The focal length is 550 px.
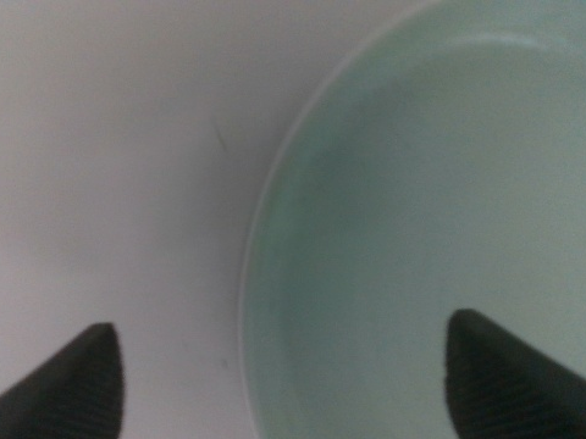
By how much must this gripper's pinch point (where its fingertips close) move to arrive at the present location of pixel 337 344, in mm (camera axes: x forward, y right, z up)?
(47, 13, -8)

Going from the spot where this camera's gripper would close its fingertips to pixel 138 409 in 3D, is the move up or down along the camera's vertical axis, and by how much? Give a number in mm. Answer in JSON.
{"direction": "down", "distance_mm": 23}

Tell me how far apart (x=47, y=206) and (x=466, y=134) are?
0.127 meters

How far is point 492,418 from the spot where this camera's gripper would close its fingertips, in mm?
41

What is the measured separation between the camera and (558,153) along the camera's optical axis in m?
0.188

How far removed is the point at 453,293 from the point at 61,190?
0.396 ft

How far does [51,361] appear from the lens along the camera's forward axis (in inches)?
3.82

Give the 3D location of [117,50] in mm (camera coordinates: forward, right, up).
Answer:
(150, -48, 46)

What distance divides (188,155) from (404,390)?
9.7 centimetres

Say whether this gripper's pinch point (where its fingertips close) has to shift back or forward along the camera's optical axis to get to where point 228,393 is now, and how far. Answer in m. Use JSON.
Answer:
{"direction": "forward", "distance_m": 0.038}

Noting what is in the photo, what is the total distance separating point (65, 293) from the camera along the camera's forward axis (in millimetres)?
145

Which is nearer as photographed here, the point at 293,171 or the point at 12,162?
the point at 12,162

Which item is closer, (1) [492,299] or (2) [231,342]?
(2) [231,342]

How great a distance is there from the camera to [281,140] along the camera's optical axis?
163mm

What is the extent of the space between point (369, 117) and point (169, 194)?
0.065 m

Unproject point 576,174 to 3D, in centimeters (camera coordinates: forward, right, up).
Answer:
(18.9, 9.5, 1.5)

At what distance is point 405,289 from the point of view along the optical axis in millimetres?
172

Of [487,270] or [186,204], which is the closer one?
[186,204]

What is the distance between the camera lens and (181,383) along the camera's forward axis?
0.153m

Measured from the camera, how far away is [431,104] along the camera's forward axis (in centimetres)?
17.5

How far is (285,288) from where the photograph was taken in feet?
0.524

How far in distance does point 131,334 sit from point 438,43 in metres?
0.128

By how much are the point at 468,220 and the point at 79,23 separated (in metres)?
0.129

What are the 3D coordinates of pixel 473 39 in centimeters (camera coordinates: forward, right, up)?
(17.8, 5.7, 5.7)

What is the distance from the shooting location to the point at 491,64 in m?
0.180
